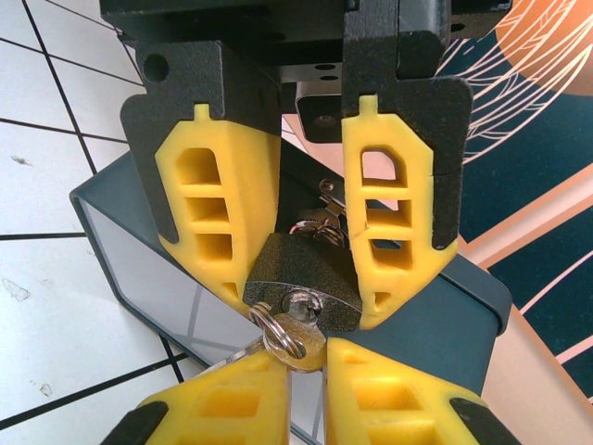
(1) depth from camera for the box at column 149, row 251
(Unit: millimetres) Number only.
Solution: 134
(2) depth from camera for the spot at pixel column 109, row 122
(Unit: millimetres) Number only.
Solution: 331
(3) depth from camera for the spot at pixel column 532, row 341
(Unit: millimetres) Number only.
Solution: 493
(4) depth from camera for the padlock at column 306, row 269
(Unit: millimetres) Number only.
Solution: 101
(5) depth from camera for the spot at pixel column 64, row 186
(Unit: millimetres) Number only.
Solution: 257
(6) depth from camera for the spot at pixel column 388, row 13
(Unit: millimetres) Number only.
Solution: 66
(7) What distance is the spot at pixel column 525, row 212 from the camera at? (Unit: millimetres) Number only.
Solution: 497
